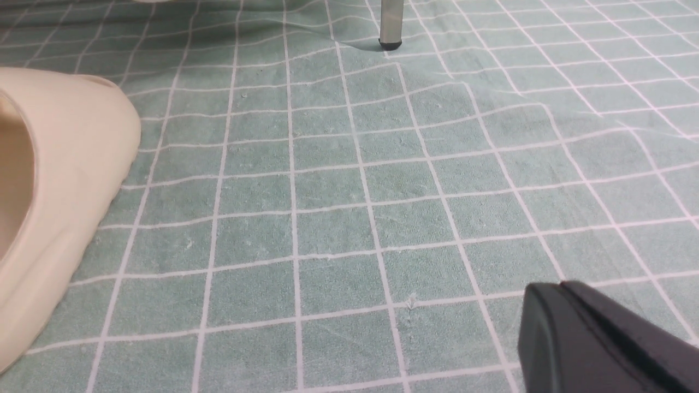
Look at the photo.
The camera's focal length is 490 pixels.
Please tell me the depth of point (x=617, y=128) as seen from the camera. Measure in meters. 0.357 m.
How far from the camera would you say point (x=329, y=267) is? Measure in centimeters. 27.7 cm.
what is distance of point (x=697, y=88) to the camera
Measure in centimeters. 40.3 cm.
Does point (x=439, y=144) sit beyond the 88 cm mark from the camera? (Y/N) N.
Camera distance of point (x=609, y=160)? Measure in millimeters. 335 mm.
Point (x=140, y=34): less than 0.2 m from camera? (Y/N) N.
